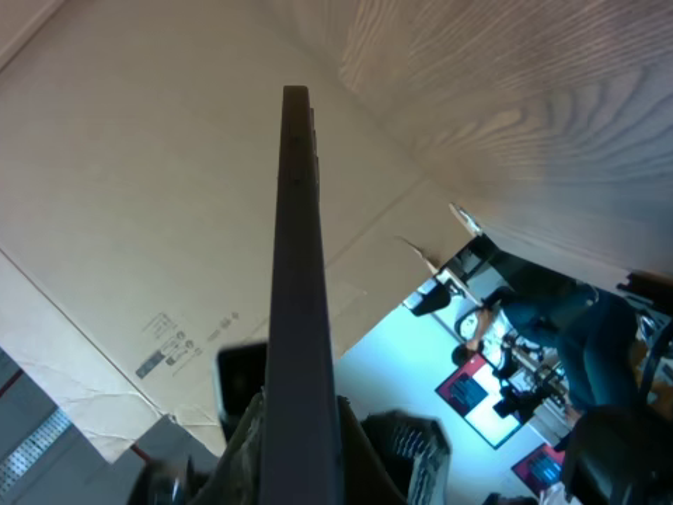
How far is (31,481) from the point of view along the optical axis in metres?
2.760

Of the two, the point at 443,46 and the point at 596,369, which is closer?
the point at 443,46

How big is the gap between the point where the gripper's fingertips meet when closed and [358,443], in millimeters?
25

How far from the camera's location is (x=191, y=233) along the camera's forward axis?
81.9 centimetres

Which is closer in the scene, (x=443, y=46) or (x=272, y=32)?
(x=443, y=46)

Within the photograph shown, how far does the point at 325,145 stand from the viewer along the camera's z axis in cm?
81.4

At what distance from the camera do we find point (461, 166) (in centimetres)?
60.0

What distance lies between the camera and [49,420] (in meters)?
2.757

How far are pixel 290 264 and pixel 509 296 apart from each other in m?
3.928

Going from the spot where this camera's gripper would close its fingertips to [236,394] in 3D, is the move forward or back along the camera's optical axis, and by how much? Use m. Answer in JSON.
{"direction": "forward", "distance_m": 0.162}

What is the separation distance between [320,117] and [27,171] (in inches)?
21.22

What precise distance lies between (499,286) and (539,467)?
1541 mm

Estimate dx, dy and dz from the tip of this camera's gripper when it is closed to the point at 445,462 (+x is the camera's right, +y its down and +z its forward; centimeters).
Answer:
(5.2, 5.7, 10.6)

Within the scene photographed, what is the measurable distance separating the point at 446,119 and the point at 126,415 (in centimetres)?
79.3

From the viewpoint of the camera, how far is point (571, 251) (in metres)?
0.531

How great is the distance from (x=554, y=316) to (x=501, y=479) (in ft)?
4.159

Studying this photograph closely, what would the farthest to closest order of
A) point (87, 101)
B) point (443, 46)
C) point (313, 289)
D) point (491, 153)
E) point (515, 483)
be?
point (515, 483) > point (87, 101) > point (491, 153) > point (443, 46) > point (313, 289)

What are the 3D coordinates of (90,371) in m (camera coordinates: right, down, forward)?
(-0.474, 0.228, 0.849)

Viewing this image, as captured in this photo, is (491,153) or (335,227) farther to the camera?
(335,227)

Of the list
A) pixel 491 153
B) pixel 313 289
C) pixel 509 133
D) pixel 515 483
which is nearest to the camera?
pixel 313 289

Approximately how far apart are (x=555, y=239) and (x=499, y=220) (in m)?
0.136

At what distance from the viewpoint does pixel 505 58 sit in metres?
0.316

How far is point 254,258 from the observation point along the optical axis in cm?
83.3

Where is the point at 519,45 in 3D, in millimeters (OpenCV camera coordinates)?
(116, -131, 292)

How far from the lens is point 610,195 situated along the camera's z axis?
355mm

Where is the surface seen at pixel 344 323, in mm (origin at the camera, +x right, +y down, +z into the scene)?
(13, 135, 871)

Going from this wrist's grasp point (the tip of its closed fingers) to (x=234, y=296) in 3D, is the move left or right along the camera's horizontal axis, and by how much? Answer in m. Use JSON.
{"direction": "left", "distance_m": 0.185}
